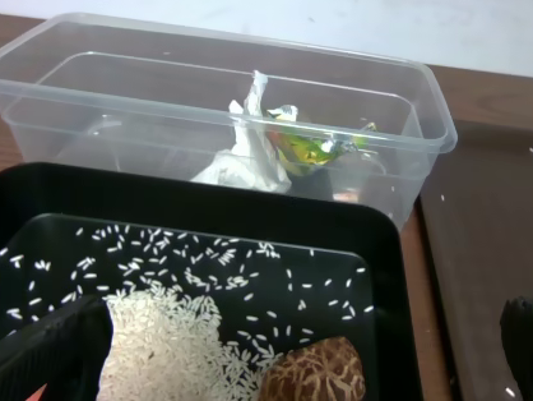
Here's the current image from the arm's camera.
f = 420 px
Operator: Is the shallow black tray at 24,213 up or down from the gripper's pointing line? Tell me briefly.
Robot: The gripper should go down.
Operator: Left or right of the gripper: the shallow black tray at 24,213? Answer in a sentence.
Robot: Relative to the gripper, the shallow black tray at 24,213 is on the left.
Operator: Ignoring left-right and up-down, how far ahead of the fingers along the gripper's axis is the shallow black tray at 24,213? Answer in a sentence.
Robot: The along-axis distance from the fingertips to the shallow black tray at 24,213 works out to 174 millimetres.
